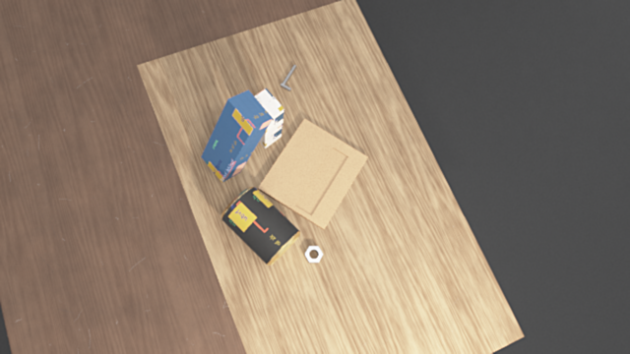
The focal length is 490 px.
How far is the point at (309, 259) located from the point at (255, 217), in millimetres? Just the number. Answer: 120
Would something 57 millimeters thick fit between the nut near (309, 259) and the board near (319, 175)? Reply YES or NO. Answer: NO.
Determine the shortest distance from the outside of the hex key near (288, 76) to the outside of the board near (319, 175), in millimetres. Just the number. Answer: 60
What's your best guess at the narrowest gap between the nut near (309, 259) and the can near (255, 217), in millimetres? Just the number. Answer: 24
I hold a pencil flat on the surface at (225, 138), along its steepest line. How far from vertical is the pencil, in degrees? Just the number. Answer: 26
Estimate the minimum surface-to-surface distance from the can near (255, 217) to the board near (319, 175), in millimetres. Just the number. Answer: 14
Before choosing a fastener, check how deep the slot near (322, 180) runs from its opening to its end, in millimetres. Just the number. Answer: 4
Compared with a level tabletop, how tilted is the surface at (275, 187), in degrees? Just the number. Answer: 0
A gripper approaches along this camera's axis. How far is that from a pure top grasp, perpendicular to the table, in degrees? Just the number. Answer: 16
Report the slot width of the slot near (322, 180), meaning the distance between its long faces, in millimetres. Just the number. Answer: 32
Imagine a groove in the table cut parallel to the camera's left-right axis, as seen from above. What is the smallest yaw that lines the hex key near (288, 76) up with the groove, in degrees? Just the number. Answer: 61
